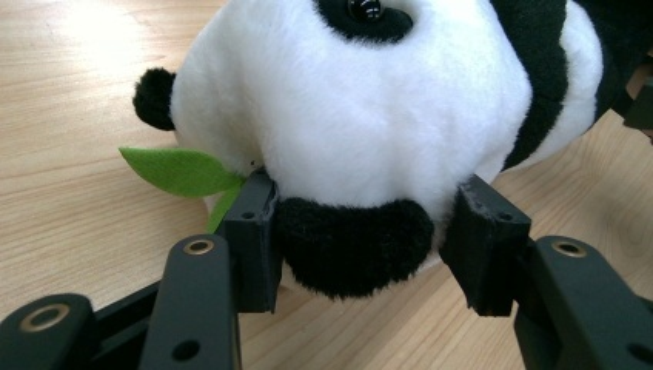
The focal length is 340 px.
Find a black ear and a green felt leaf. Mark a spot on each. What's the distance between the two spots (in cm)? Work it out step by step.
Black ear: at (150, 100), depth: about 11.6 cm
Green felt leaf: at (180, 170), depth: about 11.2 cm
Gap across the image: about 2.7 cm
Depth gap = 11.6 - 11.2 = 0.4 cm
Distance = sqrt(gap across the image^2 + depth gap^2) = sqrt(2.7^2 + 0.4^2) = 2.7 cm
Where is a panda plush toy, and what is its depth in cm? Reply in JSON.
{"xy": [375, 97], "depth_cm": 8.0}
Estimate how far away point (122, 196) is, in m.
0.15
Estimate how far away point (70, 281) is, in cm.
12.1
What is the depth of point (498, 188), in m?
0.24
